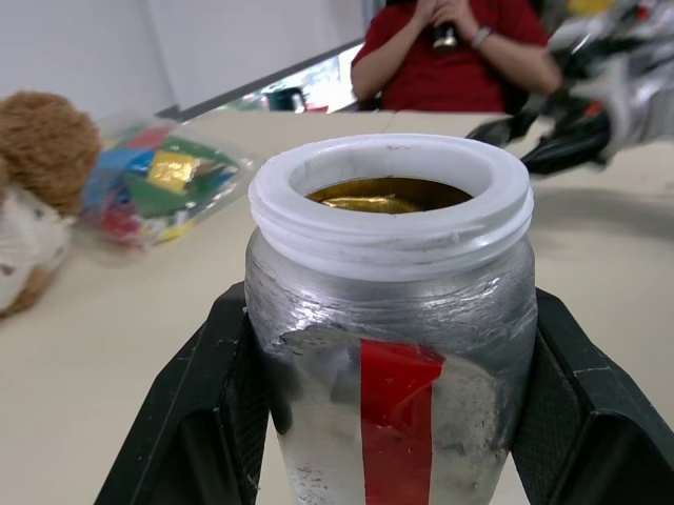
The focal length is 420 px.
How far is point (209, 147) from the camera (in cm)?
43.8
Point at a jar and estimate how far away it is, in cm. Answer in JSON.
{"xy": [394, 315], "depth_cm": 5.7}
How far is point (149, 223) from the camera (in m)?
0.365
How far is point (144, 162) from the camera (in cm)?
39.0
